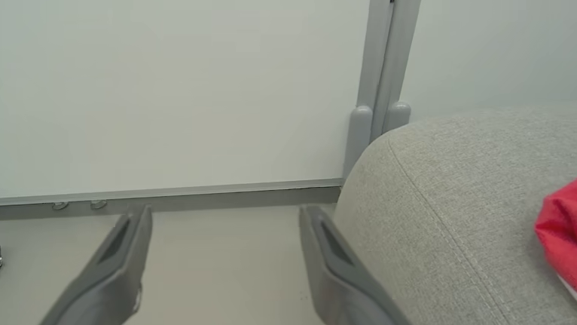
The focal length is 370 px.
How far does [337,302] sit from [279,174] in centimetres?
67.6

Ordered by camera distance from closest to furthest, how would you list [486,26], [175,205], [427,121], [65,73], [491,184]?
[491,184], [427,121], [65,73], [486,26], [175,205]

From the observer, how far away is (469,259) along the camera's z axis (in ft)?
0.94

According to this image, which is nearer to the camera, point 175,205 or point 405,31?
point 405,31

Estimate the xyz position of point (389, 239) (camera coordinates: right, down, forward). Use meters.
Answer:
(0.087, 0.069, 0.351)

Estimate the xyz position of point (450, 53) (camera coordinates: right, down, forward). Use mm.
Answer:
(259, -176, 678)

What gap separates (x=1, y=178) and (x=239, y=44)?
0.56 metres

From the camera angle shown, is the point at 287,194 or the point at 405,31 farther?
the point at 287,194

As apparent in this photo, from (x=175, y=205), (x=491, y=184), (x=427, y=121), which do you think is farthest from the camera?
(x=175, y=205)

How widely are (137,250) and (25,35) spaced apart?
2.098ft

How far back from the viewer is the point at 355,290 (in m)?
0.08

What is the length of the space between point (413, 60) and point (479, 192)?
40.3 centimetres

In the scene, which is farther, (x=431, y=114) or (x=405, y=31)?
(x=431, y=114)

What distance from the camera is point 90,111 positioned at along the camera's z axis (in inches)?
24.67

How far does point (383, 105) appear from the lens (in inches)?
27.92

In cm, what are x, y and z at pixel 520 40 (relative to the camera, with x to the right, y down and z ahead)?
(36.6, -19.4, 68.2)

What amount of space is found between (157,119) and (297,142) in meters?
0.27

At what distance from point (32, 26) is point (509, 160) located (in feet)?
2.14

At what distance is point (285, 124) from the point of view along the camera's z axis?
69.9 centimetres

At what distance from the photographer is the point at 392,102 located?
0.71 metres

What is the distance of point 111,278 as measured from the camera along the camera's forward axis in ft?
0.25

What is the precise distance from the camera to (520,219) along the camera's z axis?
11.55 inches

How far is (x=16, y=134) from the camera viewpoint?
0.62 metres
